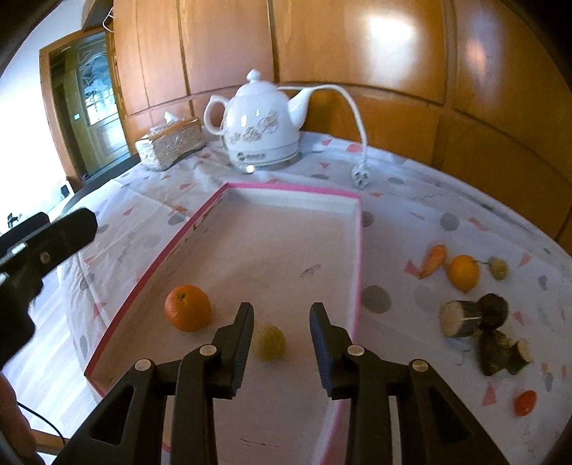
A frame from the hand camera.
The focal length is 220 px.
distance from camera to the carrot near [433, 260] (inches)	7.9
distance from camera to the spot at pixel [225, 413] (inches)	4.7
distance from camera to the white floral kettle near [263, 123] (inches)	13.1
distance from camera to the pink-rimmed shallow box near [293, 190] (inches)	11.1
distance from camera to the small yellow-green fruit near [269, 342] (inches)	5.6
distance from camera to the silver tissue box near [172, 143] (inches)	18.4
